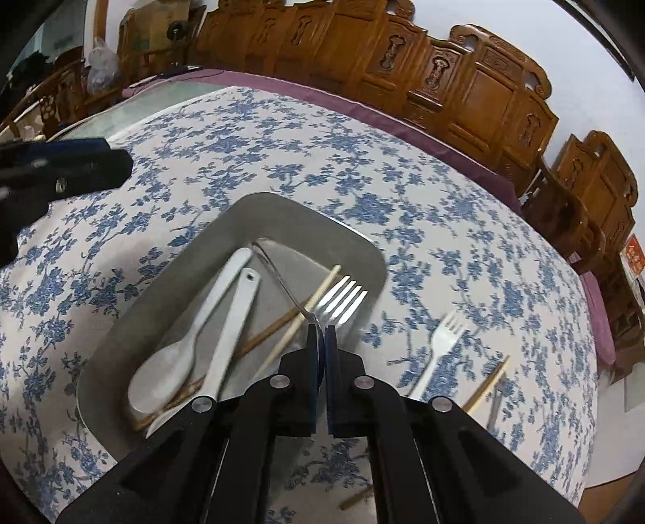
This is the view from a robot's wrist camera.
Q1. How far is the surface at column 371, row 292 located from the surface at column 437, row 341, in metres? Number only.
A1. 0.08

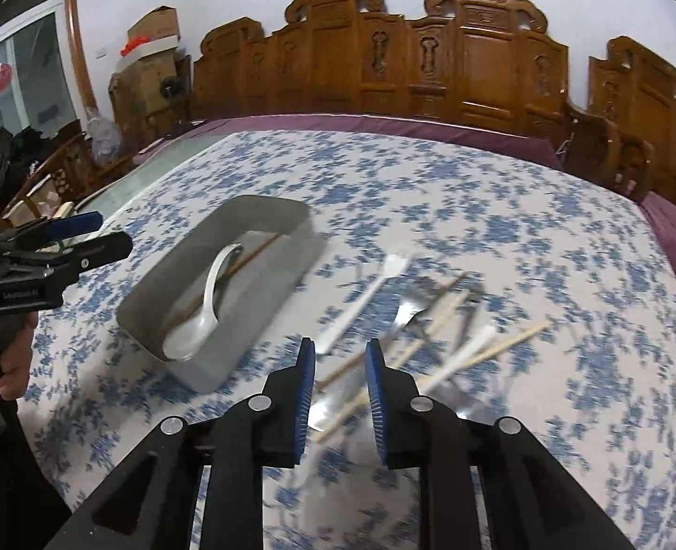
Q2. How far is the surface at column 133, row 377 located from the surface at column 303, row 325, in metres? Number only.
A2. 0.18

